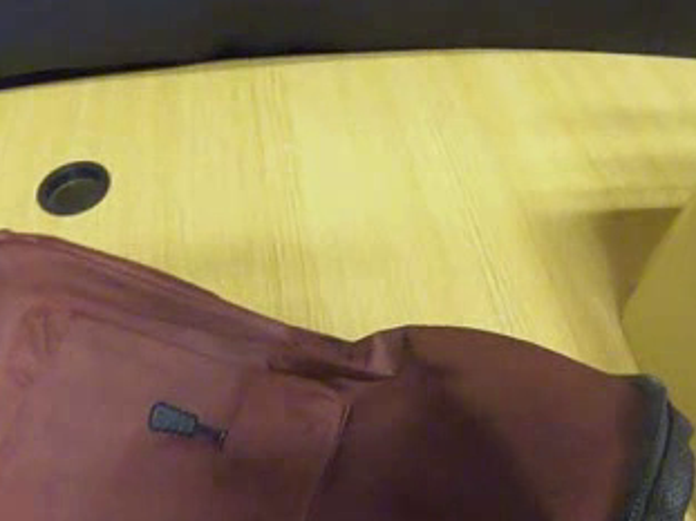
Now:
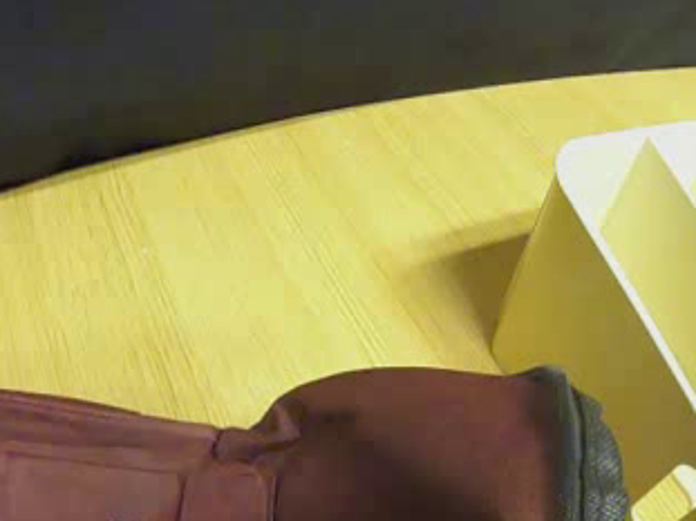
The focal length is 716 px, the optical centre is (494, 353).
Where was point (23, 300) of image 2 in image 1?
[150, 175]
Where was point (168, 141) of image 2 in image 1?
[334, 52]
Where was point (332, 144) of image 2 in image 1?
[502, 83]
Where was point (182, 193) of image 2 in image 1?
[337, 104]
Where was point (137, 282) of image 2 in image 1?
[269, 182]
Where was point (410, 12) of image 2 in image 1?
out of view
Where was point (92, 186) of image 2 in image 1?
[247, 83]
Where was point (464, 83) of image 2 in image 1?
[648, 49]
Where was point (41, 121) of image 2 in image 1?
[206, 8]
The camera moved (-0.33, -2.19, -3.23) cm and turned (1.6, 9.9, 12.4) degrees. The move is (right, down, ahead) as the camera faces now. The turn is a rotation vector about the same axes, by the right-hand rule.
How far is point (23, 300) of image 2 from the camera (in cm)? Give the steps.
In image 1: (150, 175)
Lens distortion: too large to triangulate
Estimated depth: about 46.1 cm
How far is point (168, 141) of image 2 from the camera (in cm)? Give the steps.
In image 1: (334, 52)
Lens distortion: too large to triangulate
Estimated depth: about 57.2 cm
